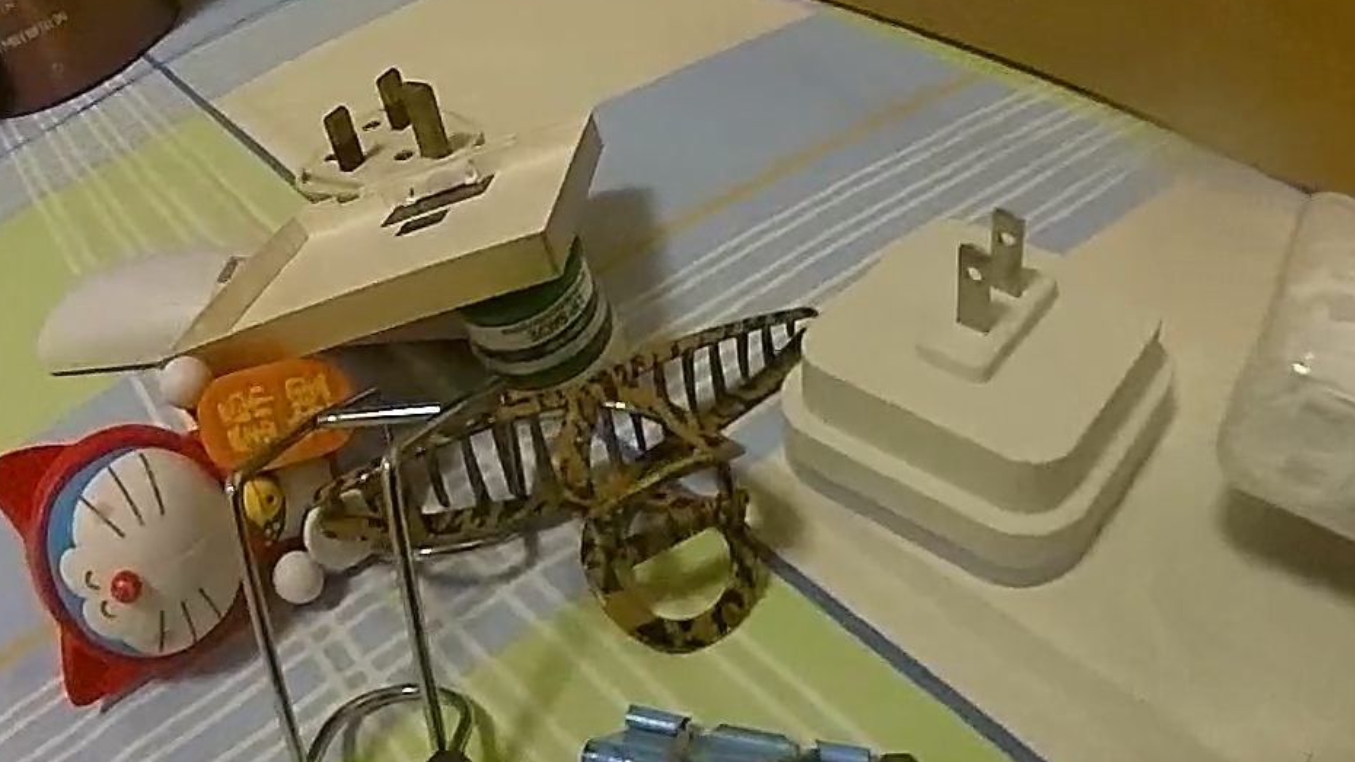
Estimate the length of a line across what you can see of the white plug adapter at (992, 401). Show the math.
Real size ≈ 6.7 cm
Edges: (829, 299), (1128, 486)
Size in pixels = √((1128 - 829)² + (486 - 299)²) = 353 px
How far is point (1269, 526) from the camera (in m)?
0.191
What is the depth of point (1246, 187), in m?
0.260
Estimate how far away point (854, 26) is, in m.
0.340
